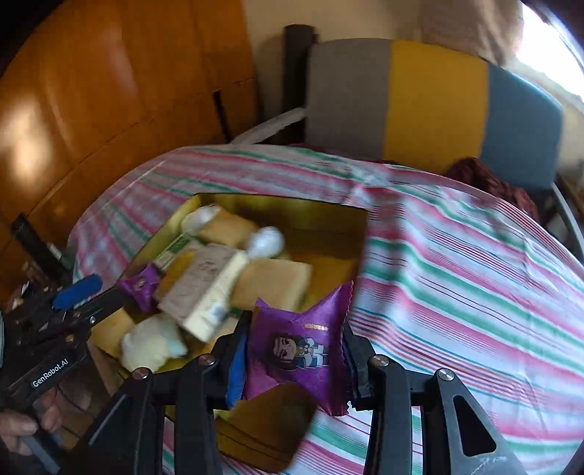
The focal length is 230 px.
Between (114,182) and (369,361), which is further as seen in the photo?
(114,182)

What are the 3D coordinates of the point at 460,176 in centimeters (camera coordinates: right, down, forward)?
(43.2, -16.9, 45.4)

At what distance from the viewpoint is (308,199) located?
287 mm

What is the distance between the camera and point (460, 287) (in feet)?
0.74

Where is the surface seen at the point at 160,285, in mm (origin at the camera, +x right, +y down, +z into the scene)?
(-164, 57, 245)

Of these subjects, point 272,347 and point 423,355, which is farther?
point 423,355

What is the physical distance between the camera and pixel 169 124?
87.5 cm

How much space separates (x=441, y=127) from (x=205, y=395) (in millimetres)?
931

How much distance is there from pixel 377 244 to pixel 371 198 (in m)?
0.11

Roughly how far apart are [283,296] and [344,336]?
0.11 meters

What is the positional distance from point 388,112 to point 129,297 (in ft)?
3.10

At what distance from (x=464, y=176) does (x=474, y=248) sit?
0.997 ft

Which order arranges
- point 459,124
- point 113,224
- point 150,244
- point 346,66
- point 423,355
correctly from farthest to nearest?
point 346,66, point 459,124, point 113,224, point 150,244, point 423,355

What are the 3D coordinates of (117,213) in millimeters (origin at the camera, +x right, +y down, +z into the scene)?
(-473, -78, 483)

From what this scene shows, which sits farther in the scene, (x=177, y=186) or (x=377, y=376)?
(x=177, y=186)

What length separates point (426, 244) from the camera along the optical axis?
0.907 feet

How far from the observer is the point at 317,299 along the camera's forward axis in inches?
9.41

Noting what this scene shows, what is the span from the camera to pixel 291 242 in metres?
0.31

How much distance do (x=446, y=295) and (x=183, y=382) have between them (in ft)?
0.91

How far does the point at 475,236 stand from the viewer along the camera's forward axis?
27.8 cm

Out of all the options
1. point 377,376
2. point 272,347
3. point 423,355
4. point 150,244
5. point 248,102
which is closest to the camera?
point 377,376

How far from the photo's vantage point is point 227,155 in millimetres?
567

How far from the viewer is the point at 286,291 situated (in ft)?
0.66
